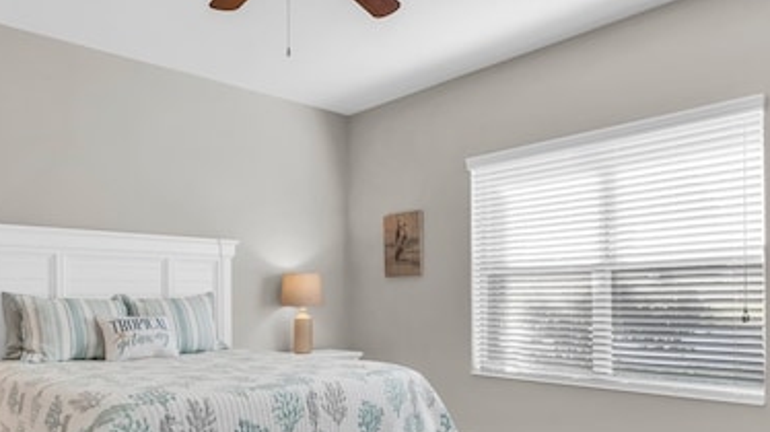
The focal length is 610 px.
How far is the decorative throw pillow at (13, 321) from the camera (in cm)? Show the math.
Edge pixels: (11, 292), (11, 360)
Physical span ≈ 36.2 cm
Span in pixels = 360 − 292 = 68 px
Depth = focal length × physical span / span in pixels = 610 × 36.2 / 68 = 324.7 cm
